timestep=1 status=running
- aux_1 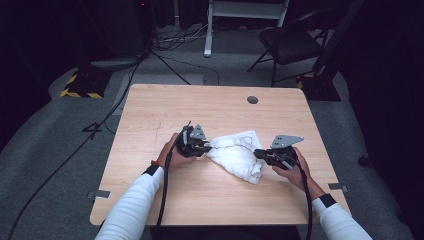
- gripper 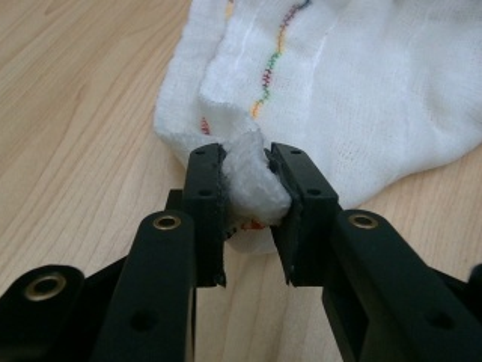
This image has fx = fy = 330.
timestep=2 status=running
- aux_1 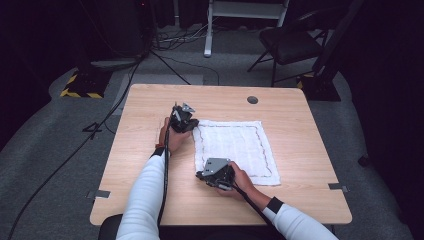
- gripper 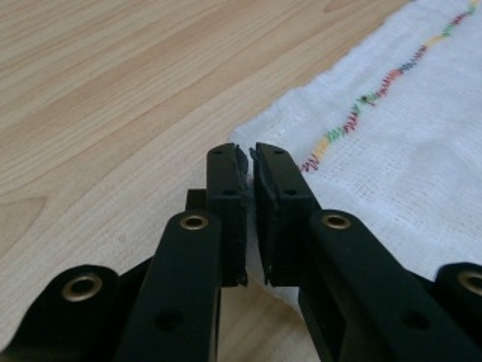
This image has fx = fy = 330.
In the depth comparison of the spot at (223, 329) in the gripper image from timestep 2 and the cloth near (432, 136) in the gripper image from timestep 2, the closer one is the spot at (223, 329) in the gripper image from timestep 2.
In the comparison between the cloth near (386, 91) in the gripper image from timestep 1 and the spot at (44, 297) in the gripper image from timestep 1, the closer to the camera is the spot at (44, 297) in the gripper image from timestep 1.
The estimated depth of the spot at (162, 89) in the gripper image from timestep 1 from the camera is 16.7 cm.
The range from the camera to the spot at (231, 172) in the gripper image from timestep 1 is 9.7 cm.
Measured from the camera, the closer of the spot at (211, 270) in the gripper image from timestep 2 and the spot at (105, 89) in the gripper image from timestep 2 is the spot at (211, 270) in the gripper image from timestep 2.
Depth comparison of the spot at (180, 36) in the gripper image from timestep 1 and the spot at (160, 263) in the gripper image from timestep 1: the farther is the spot at (180, 36) in the gripper image from timestep 1.
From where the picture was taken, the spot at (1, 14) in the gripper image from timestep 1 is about 20.5 cm away.
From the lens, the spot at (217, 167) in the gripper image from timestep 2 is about 9.5 cm away.
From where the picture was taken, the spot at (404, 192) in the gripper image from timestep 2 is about 11.9 cm away.
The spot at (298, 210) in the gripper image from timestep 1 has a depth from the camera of 8.2 cm.
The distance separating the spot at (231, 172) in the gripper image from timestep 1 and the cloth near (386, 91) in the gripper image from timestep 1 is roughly 10.3 cm.
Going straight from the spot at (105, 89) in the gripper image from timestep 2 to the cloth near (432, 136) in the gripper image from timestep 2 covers 14.6 cm.
